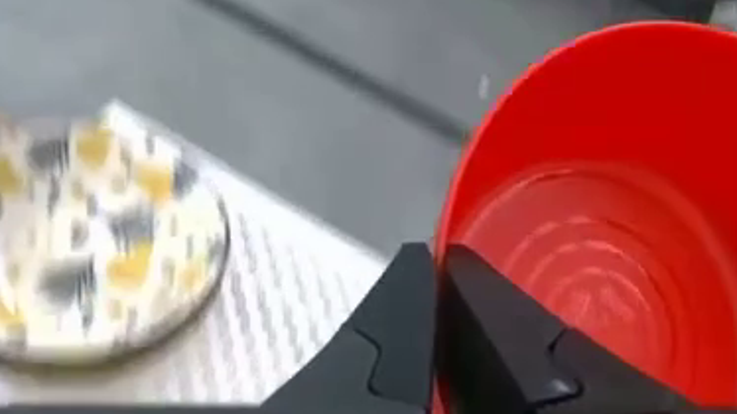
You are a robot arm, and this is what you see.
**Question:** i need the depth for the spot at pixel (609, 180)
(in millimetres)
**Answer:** Approximately 158 mm.

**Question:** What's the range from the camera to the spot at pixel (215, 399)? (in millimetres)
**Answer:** 315 mm from the camera.

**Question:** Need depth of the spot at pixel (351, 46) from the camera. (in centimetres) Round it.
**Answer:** Depth: 223 cm.

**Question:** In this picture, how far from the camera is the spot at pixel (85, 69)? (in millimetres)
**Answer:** Close to 1853 mm.

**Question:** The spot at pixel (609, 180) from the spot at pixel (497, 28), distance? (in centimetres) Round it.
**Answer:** ~254 cm

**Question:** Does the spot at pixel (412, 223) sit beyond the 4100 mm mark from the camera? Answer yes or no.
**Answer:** no

